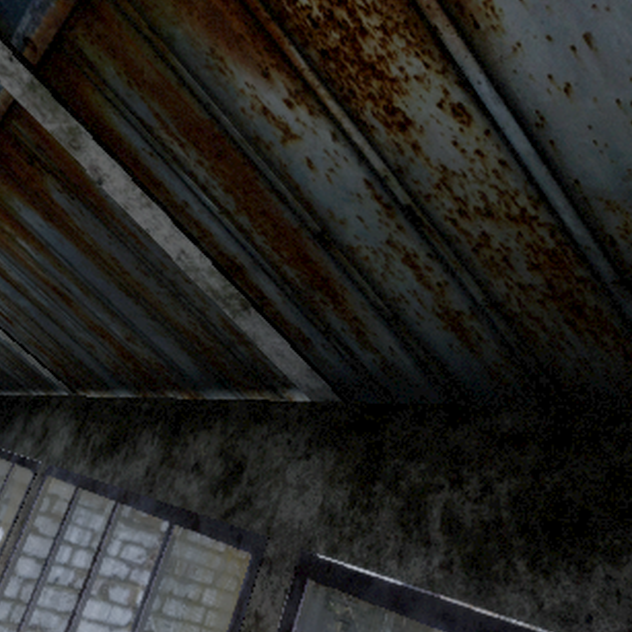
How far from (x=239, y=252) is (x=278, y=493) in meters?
1.02

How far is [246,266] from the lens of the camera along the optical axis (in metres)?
2.17

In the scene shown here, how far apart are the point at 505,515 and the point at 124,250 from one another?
5.49ft

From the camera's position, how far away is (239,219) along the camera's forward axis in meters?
1.98

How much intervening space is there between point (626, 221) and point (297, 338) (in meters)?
1.28

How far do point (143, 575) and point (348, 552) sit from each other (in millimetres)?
7243

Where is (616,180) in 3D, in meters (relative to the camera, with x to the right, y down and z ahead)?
(0.53, -0.25, 1.26)

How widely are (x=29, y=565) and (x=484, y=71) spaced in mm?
8171

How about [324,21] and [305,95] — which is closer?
[324,21]

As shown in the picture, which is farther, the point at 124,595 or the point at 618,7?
the point at 124,595

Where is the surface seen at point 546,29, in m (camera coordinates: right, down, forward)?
(0.36, -0.46, 1.11)

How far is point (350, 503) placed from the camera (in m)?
2.27

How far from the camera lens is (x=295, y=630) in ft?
7.28

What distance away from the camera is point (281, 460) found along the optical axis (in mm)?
2671

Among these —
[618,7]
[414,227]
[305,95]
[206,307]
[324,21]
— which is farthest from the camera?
[206,307]

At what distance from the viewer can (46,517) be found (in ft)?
25.5

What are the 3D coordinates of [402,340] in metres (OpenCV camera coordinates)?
(0.25, 0.08, 2.03)

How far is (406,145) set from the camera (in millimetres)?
1435

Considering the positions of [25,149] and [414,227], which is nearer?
[414,227]

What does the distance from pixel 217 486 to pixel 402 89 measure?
6.93 feet

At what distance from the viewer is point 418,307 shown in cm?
186

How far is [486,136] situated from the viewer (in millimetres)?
1319

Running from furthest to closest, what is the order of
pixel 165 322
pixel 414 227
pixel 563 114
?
pixel 165 322, pixel 414 227, pixel 563 114
